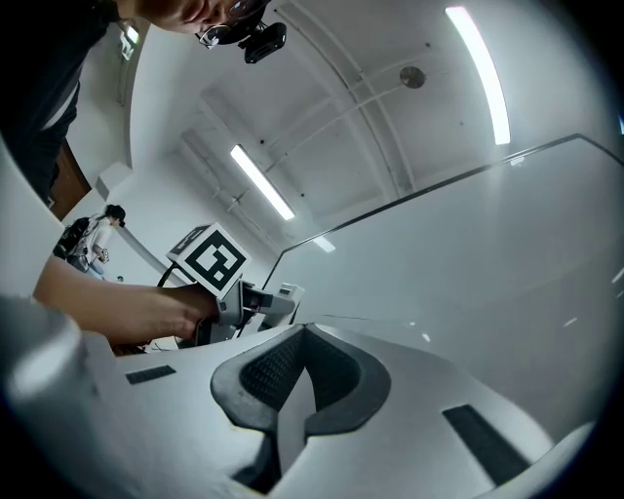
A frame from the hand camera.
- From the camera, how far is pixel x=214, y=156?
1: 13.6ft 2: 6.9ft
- 2
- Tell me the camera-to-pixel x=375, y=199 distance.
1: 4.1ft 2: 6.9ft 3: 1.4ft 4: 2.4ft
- 2
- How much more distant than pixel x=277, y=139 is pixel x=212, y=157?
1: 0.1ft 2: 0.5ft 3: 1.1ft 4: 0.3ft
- 3
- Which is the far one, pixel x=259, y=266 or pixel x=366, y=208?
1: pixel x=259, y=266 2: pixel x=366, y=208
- 1
